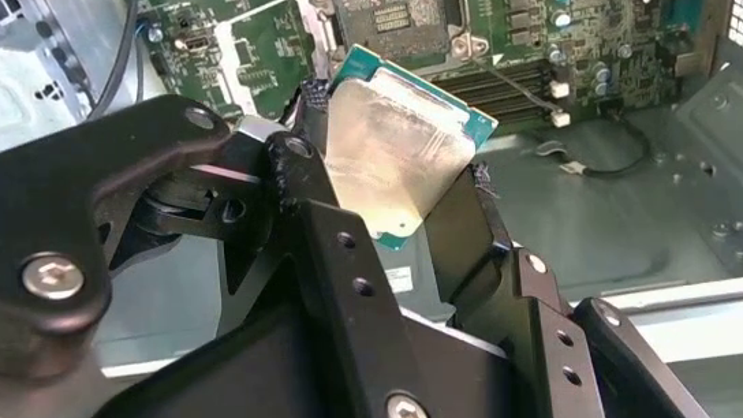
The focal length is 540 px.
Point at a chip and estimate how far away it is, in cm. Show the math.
Location: (389, 12)
Opposite edges: (339, 23), (443, 7)
Apparent size = sqrt((443 - 339)^2 + (23 - 7)^2) = 105 px
True size: about 5.8 cm
Depth = focal length * true size / apparent size = 540 * 5.8 / 105 = 29.8 cm
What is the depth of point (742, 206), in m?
0.234
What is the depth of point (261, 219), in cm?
10.9
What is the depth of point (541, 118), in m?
0.334
